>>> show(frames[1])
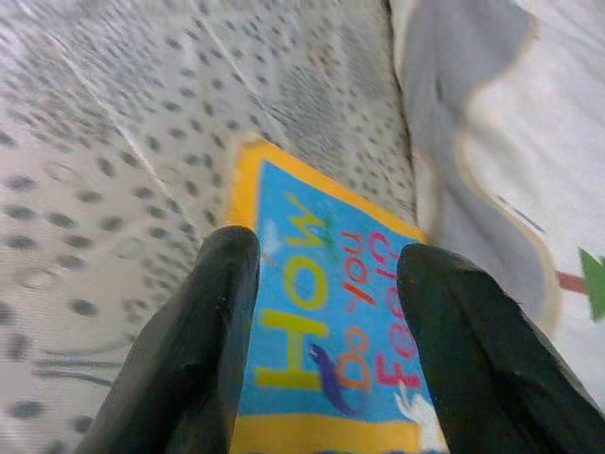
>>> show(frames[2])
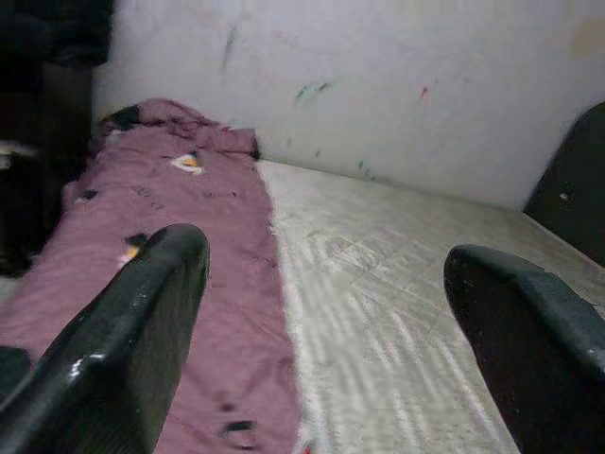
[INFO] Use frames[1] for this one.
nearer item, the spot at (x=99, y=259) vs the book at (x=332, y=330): The spot at (x=99, y=259).
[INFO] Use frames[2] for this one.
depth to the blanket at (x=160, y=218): 84 centimetres.
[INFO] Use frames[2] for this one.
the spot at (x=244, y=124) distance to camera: 139 centimetres.
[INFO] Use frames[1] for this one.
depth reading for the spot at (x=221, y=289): 7 centimetres.
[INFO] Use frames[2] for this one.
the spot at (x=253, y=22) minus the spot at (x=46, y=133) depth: 28 centimetres.
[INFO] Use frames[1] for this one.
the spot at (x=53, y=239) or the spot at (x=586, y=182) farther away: The spot at (x=586, y=182).
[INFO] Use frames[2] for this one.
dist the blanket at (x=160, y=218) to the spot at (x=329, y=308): 42 centimetres.
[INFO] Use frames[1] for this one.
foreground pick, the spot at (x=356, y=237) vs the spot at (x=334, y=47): The spot at (x=356, y=237).
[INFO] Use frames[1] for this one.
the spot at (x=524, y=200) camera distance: 25 centimetres.
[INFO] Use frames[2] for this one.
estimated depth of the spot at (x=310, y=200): 121 centimetres.
